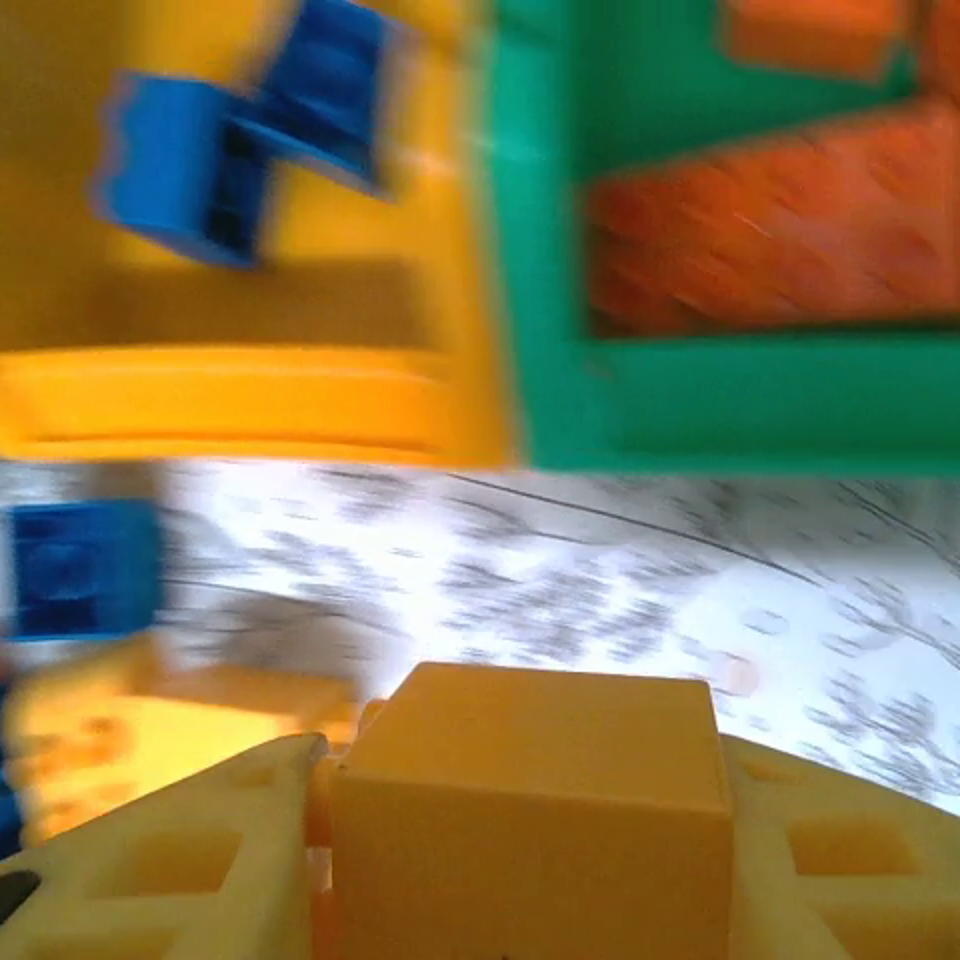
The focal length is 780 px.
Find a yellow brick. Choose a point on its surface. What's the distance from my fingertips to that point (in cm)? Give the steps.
Where the fingertips would meet: at (509, 776), depth ≈ 9.3 cm
Yellow brick: at (523, 811), depth ≈ 7.1 cm
Ahead = object depth - fingertip depth = 7.1 - 9.3 = -2.2 cm
Right of the fingertips ≈ 0.1 cm
Down from the fingertips ≈ -0.5 cm
Total distance = sqrt(ahead^2 + right^2 + down^2) = sqrt((-2.2)^2 + 0.1^2 + (-0.5)^2) = 2.3 cm
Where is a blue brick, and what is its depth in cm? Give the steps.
Location: (87, 559)
Edges: (15, 571), (159, 571)
Span in pixels = 159 - 15 = 144 px
Real span ≈ 3.3 cm
Distance from the camera = focal length * real span / span in pixels = 780 * 3.3 / 144 = 17.9 cm
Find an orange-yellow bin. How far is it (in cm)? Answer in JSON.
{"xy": [51, 335], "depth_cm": 17.4}
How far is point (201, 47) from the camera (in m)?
0.194
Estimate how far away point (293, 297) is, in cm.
18.7
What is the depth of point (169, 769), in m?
0.163
